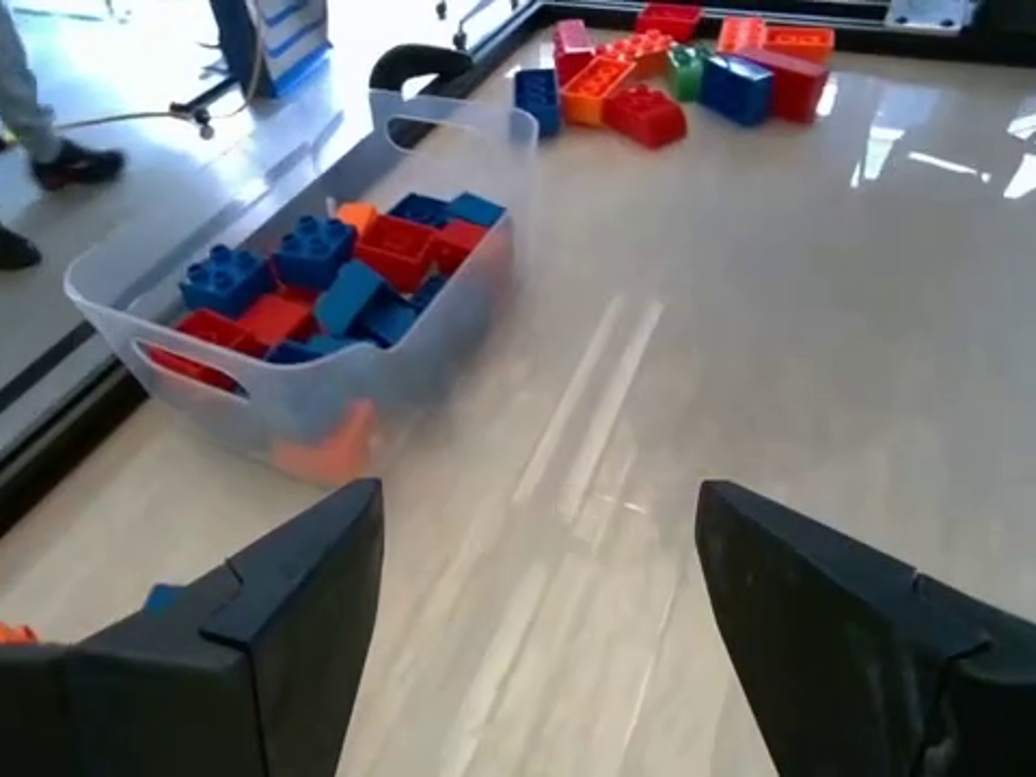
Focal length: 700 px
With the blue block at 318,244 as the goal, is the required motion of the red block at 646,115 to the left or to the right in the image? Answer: left
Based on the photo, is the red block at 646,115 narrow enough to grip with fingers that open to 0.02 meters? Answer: No.
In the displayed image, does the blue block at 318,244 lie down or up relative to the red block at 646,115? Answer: down
